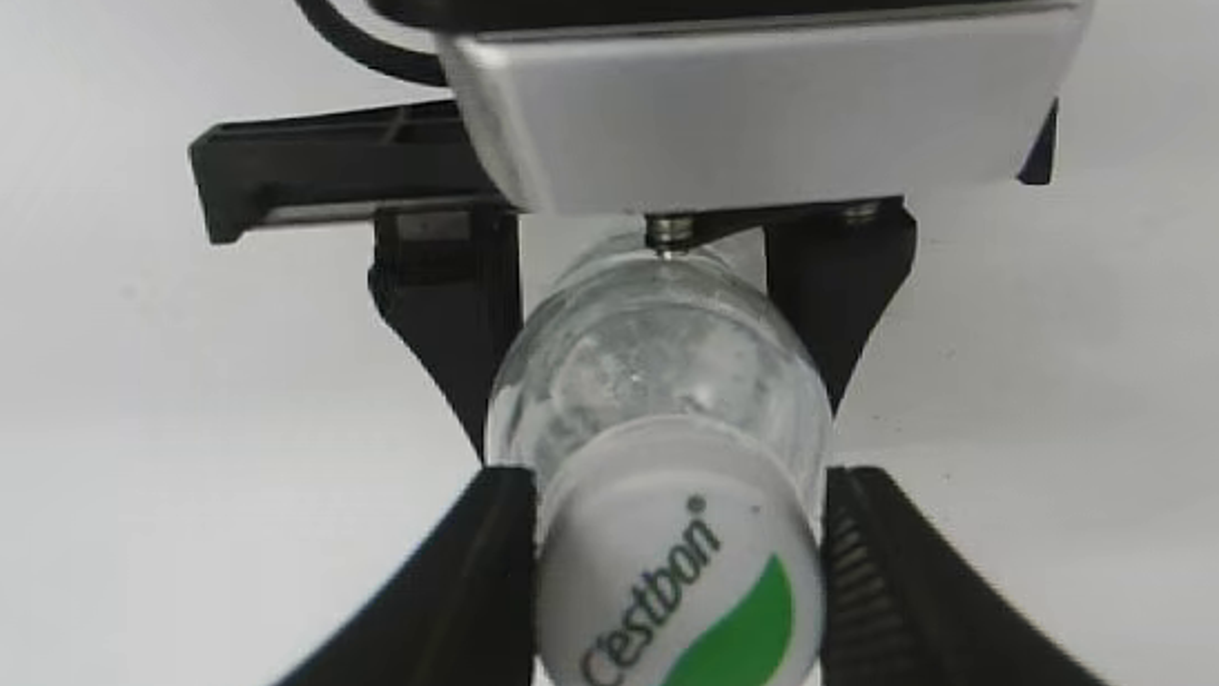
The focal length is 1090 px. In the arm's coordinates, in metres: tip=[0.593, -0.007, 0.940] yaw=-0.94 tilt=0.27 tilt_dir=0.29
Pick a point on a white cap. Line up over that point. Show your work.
White cap: pixel (680, 606)
Going straight down, the gripper lands at: (684, 552)
Gap right in the picture ≈ -0.002 m
Gap up in the picture ≈ -0.004 m
Picture right, in the arm's axes = (cos(yaw), sin(yaw)) = (cos(-0.94), sin(-0.94)) = (0.590, -0.808)
Picture up, in the arm's axes = (-sin(yaw), cos(yaw)) = (0.808, 0.590)
Move = gap right × picture right + gap up × picture up = -0.002 × (0.590, -0.808) + (-0.004) × (0.808, 0.590) = (-0.004, -0.001) m
Target = tip + move = (0.593, -0.007) + (-0.004, -0.001) = (0.589, -0.008) m
Length of the move = √((-0.004)² + (-0.001)²) = 0.004 m
Already lined up (within 0.02 m)? 0.004 < 0.02, so yes
